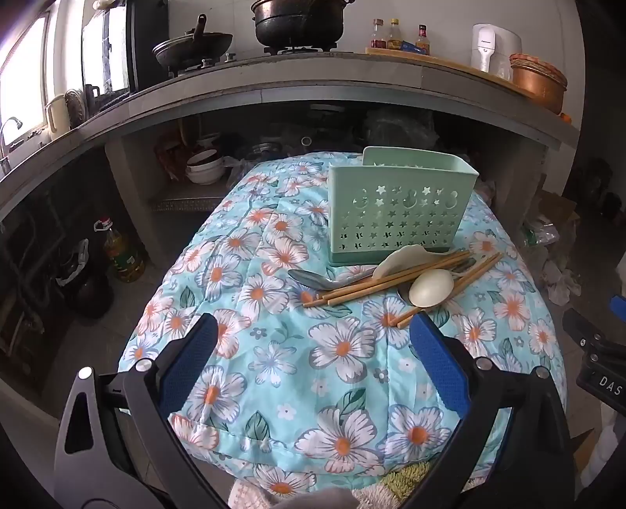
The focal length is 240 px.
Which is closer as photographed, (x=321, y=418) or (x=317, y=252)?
(x=321, y=418)

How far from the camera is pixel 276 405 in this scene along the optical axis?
0.184 m

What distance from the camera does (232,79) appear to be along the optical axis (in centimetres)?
43.9

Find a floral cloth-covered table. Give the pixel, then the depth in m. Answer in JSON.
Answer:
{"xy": [313, 352], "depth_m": 0.221}

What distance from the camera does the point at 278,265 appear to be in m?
0.312

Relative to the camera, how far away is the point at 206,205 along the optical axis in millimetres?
791

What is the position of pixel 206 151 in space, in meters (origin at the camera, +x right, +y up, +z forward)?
(-0.440, 0.397, 0.852)

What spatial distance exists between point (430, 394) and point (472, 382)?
165mm

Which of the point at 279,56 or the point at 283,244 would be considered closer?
the point at 283,244

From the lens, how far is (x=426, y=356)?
0.091 metres

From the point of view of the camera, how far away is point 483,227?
0.357 metres

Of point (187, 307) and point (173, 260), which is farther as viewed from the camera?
point (173, 260)

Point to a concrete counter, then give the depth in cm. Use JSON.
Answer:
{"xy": [313, 86], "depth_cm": 47.1}

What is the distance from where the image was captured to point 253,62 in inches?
16.23

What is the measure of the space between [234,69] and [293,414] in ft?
2.091

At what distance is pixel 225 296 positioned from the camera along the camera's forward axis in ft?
0.916

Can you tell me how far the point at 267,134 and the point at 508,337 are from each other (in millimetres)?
1036

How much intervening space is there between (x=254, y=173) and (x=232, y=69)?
277mm

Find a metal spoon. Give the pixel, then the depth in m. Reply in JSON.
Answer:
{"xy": [313, 279], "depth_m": 0.294}

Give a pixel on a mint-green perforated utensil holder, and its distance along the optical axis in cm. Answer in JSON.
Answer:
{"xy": [398, 204], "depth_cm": 26.5}

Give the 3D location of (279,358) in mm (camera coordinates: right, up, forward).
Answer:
(-34, -106, 213)

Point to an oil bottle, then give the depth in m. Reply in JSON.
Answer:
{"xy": [121, 250], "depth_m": 0.854}
